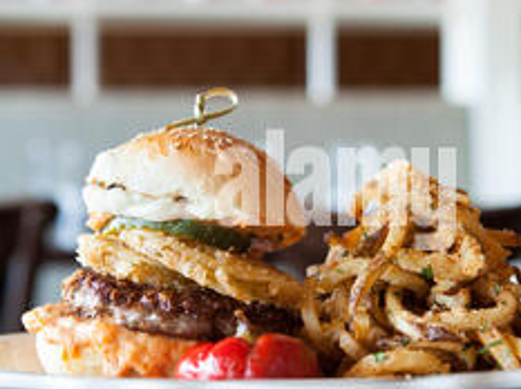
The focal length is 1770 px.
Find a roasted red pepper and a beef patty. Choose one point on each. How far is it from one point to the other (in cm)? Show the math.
Roasted red pepper: pixel (251, 361), depth ≈ 72.0 cm
Beef patty: pixel (171, 309), depth ≈ 76.8 cm
Offset in the image plane ≈ 4.2 cm
Depth offset = 76.8 - 72.0 = 4.8 cm
Straight-line distance = √(offset in the image plane² + depth offset²) = √(4.2² + 4.8²) = 6.4 cm
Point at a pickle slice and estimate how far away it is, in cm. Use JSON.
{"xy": [186, 231], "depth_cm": 80.3}
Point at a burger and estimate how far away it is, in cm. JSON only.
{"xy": [173, 255], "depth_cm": 79.3}
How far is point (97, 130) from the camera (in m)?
3.31
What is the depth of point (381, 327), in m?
0.75
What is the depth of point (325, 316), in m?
0.77
